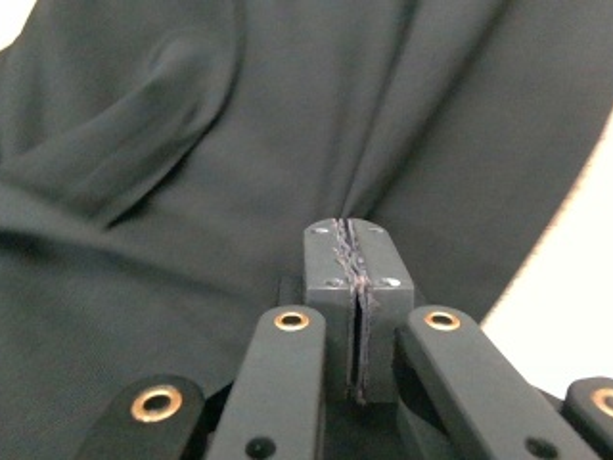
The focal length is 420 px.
Between the point at (522, 33) and the point at (351, 284), the one that lies farther from the camera is the point at (522, 33).
Of the point at (10, 52) and the point at (303, 106), the lower depth value goes to the point at (303, 106).
The real-world distance between the point at (10, 52) and the point at (175, 238) is approximately 0.12 metres.
Seen from the camera, the point at (175, 238) lies at a depth of 0.16 metres.
The photo places the point at (158, 315) at a depth of 0.14 metres.
The 3D distance between the point at (303, 106) and the point at (158, 315) comes to 0.09 metres.
From the lens, the point at (159, 361) is about 0.13 metres away.
